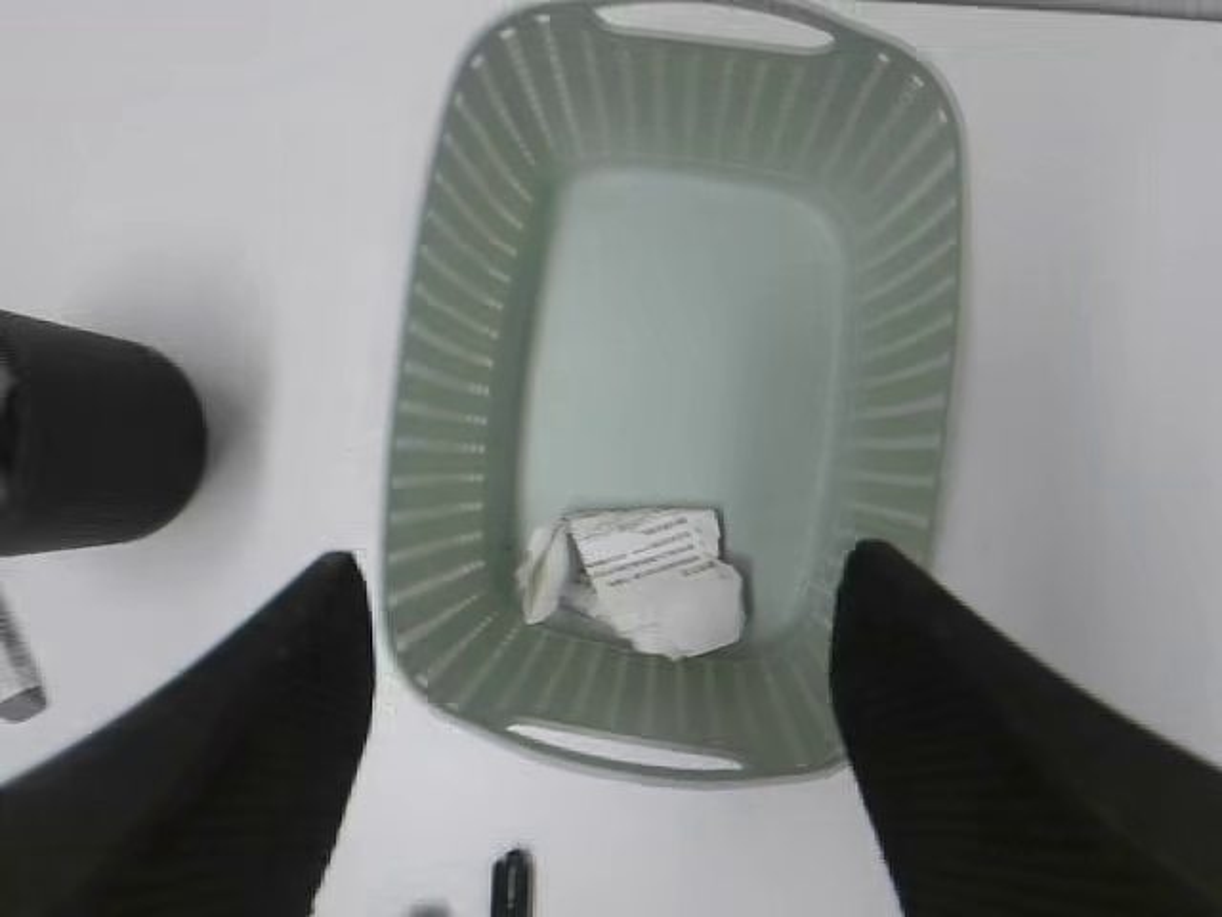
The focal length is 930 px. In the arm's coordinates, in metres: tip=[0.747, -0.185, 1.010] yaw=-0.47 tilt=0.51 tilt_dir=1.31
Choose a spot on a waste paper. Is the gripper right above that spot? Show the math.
Waste paper: pixel (638, 579)
Going straight down, the gripper lands at: (664, 539)
Offset right in the picture: about -0.009 m
Offset up in the picture: about -0.013 m
Picture right, in the arm's axes = (cos(yaw), sin(yaw)) = (cos(-0.47), sin(-0.47)) = (0.892, -0.453)
Picture up, in the arm's axes = (-sin(yaw), cos(yaw)) = (0.453, 0.892)
Move = offset right * picture right + offset up * picture up = -0.009 * (0.892, -0.453) + (-0.013) * (0.453, 0.892) = (-0.014, -0.008) m
Target = tip + move = (0.747, -0.185) + (-0.014, -0.008) = (0.733, -0.193) m
Distance to move = sqrt((-0.014)^2 + (-0.008)^2) = 0.016 m
Lined up (within 0.02 m)? 0.016 < 0.02, so yes
